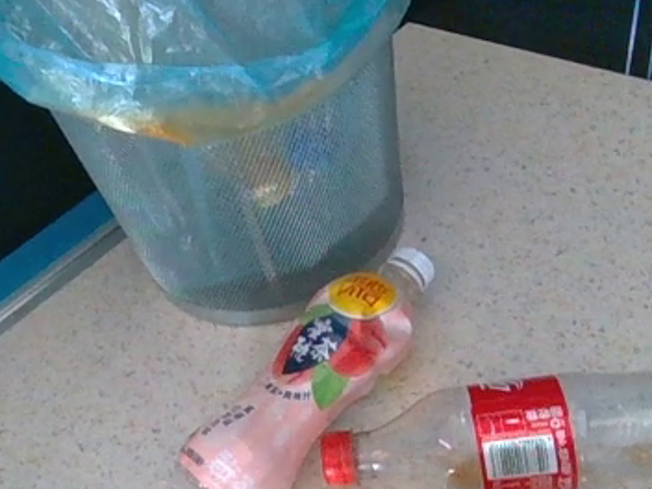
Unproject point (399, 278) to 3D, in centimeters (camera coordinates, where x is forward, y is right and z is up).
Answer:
(46.6, 4.5, -2.2)

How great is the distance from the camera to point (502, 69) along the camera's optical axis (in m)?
0.70

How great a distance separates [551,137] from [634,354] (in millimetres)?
221

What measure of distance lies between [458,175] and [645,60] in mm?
184

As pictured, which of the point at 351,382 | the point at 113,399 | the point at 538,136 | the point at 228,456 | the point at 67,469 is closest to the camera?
the point at 228,456

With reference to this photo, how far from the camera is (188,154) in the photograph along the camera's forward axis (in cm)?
41.0

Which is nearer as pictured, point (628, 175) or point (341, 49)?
point (341, 49)

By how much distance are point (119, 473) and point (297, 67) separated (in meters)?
0.28

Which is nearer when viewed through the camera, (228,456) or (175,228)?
(228,456)

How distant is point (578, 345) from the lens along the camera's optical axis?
18.50 inches

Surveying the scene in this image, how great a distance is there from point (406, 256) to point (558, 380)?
0.13 meters

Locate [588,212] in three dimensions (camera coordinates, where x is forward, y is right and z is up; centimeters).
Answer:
(55.1, 18.7, 2.2)

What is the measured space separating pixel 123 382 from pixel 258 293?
12.1cm

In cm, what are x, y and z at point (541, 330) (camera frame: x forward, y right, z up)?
(48.3, 13.7, -5.6)

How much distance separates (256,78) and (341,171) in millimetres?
108

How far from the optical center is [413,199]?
0.60 meters

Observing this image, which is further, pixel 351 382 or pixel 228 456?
pixel 351 382

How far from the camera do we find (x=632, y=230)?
53.1 cm

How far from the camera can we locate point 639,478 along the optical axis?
1.317 feet

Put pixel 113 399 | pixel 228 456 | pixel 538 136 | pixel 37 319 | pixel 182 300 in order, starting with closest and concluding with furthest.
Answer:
pixel 228 456
pixel 113 399
pixel 182 300
pixel 37 319
pixel 538 136

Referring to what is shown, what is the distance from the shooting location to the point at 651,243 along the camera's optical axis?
1.706 ft

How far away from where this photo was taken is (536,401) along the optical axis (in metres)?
0.38

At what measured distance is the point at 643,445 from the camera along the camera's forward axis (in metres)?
0.37
